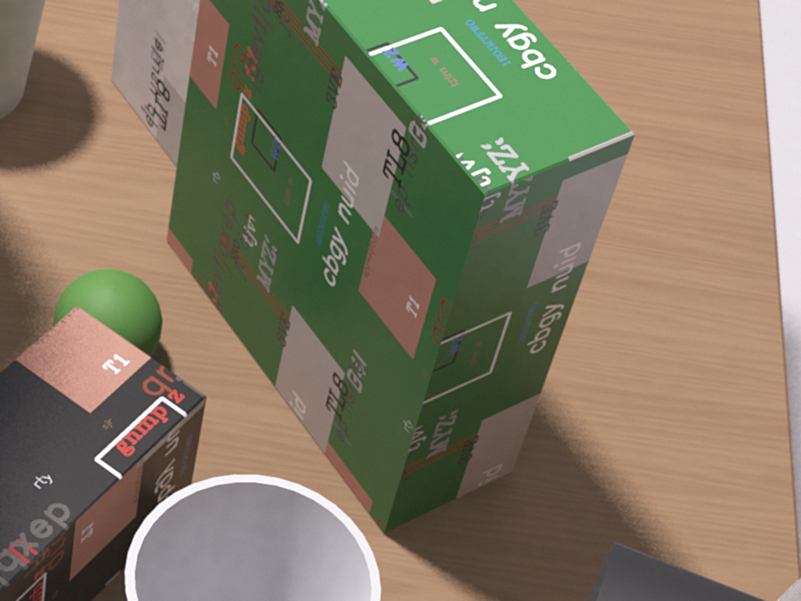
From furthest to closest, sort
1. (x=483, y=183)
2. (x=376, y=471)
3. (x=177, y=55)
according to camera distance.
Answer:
1. (x=177, y=55)
2. (x=376, y=471)
3. (x=483, y=183)

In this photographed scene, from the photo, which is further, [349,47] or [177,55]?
[177,55]

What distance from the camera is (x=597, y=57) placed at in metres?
1.056

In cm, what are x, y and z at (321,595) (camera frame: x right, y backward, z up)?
(-2.8, -78.1, -10.3)

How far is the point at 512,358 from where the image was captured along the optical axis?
0.815 m

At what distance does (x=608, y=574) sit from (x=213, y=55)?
0.295 m

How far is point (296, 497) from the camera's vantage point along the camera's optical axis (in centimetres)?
76.4

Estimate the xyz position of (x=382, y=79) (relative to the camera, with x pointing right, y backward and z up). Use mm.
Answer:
(-6, -741, 73)

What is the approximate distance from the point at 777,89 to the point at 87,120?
119.0 cm

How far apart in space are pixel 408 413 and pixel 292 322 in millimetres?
77

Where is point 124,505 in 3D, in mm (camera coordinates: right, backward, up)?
(-98, -793, -73)

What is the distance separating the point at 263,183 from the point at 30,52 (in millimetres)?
160

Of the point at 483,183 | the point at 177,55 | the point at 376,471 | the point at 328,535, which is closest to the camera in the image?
the point at 483,183

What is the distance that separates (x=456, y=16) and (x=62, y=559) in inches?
9.09

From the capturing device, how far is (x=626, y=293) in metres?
0.965

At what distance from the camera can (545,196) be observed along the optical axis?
29.04 inches

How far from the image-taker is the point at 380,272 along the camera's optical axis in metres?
0.790

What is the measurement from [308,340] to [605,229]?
18.5cm

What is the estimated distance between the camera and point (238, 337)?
91.2 centimetres

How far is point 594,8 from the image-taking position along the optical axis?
42.43 inches

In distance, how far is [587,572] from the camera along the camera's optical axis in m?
0.869

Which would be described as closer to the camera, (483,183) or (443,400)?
(483,183)

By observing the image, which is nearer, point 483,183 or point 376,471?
point 483,183
